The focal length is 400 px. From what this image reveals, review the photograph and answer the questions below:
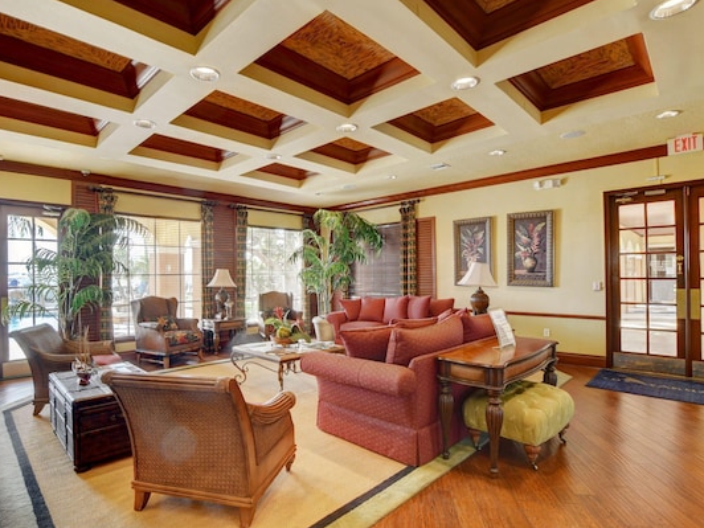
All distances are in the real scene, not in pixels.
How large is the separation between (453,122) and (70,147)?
171 inches

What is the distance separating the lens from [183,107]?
343 centimetres

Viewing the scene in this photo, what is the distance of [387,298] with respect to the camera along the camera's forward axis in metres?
7.45

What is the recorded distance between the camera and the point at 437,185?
7080mm

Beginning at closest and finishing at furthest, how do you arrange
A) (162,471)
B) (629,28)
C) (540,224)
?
(162,471) < (629,28) < (540,224)

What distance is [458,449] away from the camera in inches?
121

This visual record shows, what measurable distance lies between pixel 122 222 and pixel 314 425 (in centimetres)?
421

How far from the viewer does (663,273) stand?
5.37 metres

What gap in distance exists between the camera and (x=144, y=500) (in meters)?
2.20

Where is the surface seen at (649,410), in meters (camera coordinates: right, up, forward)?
(2.80, -1.40, 3.99)

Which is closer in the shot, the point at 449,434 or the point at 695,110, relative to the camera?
the point at 449,434

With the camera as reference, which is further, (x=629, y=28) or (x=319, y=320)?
(x=319, y=320)

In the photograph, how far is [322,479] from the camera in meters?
2.59

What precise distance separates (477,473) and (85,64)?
4.32 metres

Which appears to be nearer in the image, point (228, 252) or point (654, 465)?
point (654, 465)

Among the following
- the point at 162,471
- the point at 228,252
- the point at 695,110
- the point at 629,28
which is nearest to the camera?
the point at 162,471

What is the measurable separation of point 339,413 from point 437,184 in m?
4.81

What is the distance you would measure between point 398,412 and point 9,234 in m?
5.52

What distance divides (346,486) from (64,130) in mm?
4500

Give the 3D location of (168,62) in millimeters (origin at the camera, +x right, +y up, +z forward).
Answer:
(-1267, 1384, 2699)

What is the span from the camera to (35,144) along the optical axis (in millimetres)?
4156

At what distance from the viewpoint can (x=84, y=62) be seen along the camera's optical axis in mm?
3163

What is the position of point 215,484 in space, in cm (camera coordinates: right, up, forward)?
(-74, -119, 208)
